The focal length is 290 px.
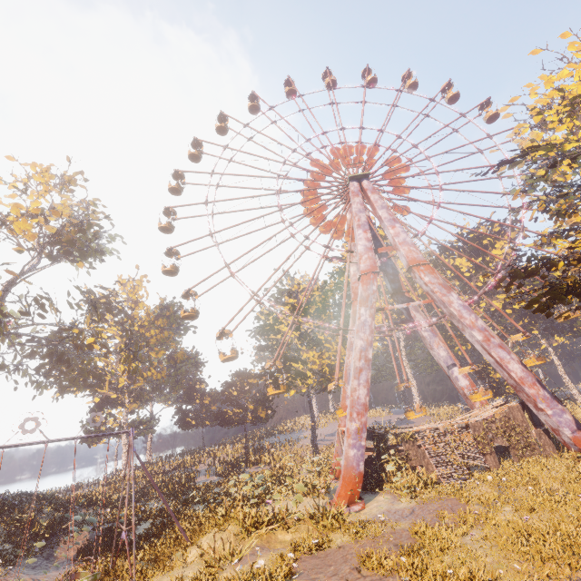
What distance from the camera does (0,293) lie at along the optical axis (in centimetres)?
2212

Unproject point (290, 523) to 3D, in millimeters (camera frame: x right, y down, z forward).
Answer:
(24, 12155, 15164)

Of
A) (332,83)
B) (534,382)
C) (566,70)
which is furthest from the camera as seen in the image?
(332,83)

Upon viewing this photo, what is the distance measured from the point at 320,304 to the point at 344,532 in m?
26.0

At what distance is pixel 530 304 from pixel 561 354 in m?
63.8

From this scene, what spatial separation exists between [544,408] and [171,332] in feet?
149

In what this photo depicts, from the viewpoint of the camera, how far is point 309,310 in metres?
34.6

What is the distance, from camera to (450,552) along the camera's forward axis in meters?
9.71

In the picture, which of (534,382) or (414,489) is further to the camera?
(534,382)

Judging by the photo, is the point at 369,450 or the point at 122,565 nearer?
the point at 122,565

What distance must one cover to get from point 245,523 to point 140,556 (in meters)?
7.32

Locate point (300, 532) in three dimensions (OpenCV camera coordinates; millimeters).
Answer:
(477, 12095, 14523)

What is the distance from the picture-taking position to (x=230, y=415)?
129 feet

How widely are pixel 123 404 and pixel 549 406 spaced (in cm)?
5099

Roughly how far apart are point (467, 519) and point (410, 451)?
6.95 metres

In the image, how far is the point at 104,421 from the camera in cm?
4697

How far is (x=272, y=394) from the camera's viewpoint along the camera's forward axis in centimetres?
2414

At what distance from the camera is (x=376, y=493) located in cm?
1888

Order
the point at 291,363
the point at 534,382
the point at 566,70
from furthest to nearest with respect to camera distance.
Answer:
1. the point at 291,363
2. the point at 534,382
3. the point at 566,70

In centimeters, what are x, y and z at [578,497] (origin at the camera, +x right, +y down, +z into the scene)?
(1332, 955, 1343)

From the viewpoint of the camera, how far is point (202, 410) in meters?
47.9

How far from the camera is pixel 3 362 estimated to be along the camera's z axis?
31641mm

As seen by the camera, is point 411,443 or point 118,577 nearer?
point 118,577
